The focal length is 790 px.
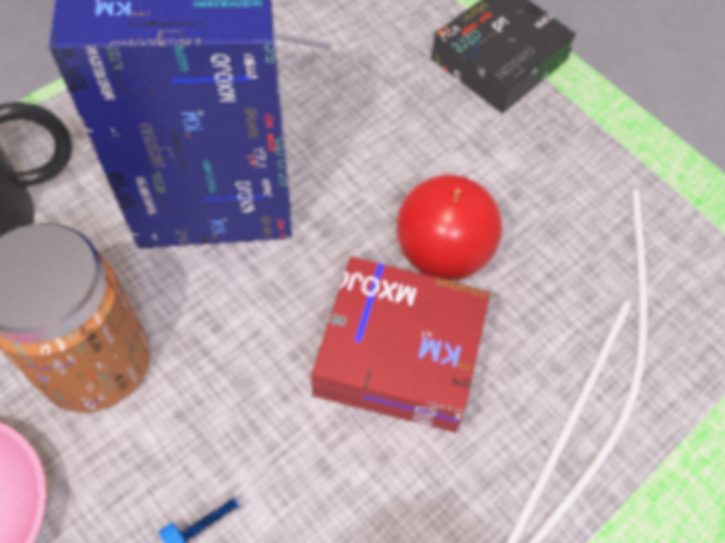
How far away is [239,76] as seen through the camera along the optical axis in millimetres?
376

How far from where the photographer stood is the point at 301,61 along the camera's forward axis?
0.584 metres

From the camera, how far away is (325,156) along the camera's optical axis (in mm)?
545

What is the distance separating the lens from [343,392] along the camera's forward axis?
17.50 inches

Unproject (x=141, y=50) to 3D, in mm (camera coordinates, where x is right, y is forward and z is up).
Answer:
(-96, 357, 97)

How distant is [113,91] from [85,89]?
0.039ft

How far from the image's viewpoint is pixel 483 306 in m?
0.455

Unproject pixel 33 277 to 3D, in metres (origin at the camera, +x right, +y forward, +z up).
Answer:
(-0.146, 0.375, -0.002)

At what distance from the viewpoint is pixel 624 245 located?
1.699ft

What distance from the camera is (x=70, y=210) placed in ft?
1.704

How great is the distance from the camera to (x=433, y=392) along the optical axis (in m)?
0.430

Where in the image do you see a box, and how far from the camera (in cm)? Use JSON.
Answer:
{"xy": [180, 107], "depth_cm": 39.2}
